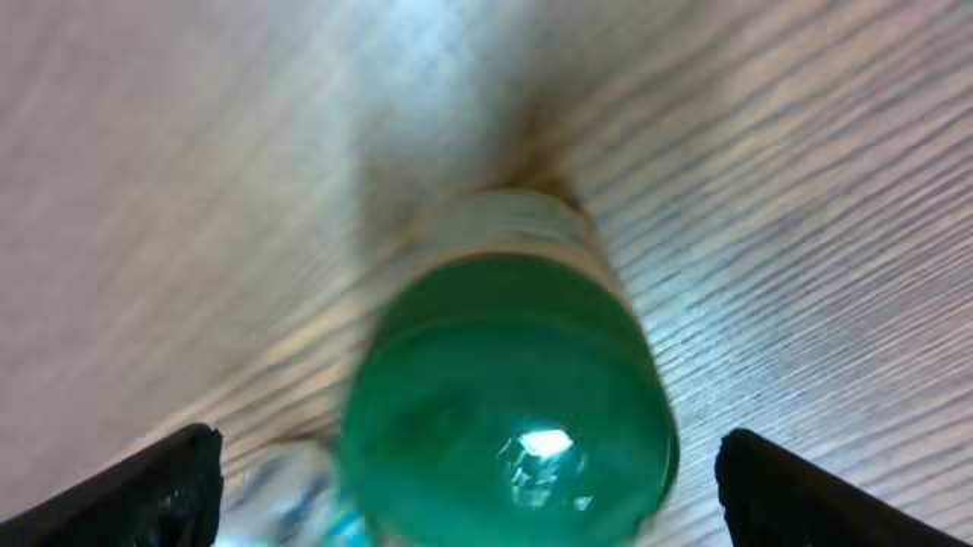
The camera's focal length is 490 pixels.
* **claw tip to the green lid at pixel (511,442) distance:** 8 mm
